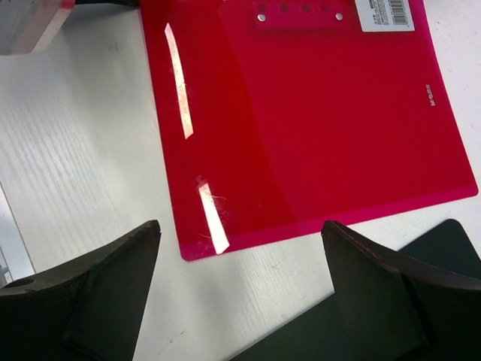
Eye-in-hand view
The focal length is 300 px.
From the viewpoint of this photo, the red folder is 0.28 m away.
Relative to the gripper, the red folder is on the right.
